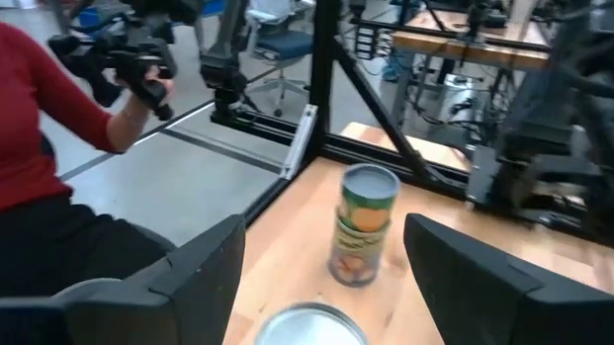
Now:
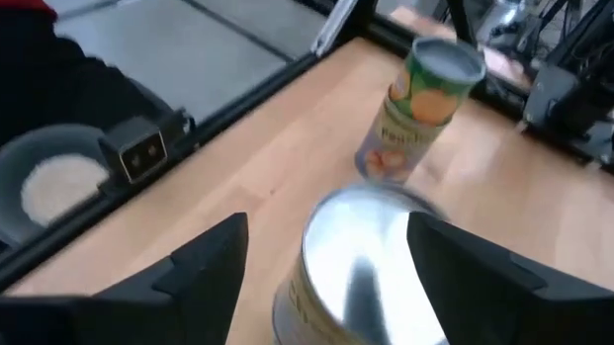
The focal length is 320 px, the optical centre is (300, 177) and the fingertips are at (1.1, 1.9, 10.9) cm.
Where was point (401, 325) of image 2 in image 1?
out of view
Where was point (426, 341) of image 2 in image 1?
out of view
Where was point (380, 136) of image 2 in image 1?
[339, 246]
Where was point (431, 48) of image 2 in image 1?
[358, 175]
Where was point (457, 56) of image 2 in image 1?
[379, 177]
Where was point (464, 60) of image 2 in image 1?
[384, 178]
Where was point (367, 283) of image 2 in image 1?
out of view
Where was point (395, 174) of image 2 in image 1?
[363, 274]
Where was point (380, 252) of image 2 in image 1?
out of view
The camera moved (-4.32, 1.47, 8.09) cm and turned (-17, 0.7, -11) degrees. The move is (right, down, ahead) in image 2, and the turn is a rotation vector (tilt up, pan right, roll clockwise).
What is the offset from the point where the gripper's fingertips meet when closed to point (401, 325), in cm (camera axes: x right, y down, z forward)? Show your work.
Same point in image 1: out of view, so can't triangulate
Estimated depth ≈ 10.3 cm
Right of the camera = (x − centre x) × depth / focal length = (401 − 300) × 10.3 / 320 = 3.3 cm
Down from the camera = (y − centre y) × depth / focal length = (325 − 177) × 10.3 / 320 = 4.8 cm
Offset = (right, down, depth) − fingertips = (3.3, 4.8, 10.3) − (1.1, 1.9, 10.9) = (2.2, 2.9, -0.6) cm
Between the fingers? no
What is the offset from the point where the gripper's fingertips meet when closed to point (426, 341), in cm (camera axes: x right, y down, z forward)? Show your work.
Same point in image 1: out of view, so can't triangulate
Estimated depth ≈ 10.1 cm
Right of the camera = (x − centre x) × depth / focal length = (426 − 300) × 10.1 / 320 = 4.0 cm
Down from the camera = (y − centre y) × depth / focal length = (341 − 177) × 10.1 / 320 = 5.2 cm
Offset = (right, down, depth) − fingertips = (4.0, 5.2, 10.1) − (1.1, 1.9, 10.9) = (2.9, 3.3, -0.8) cm
Between the fingers? no
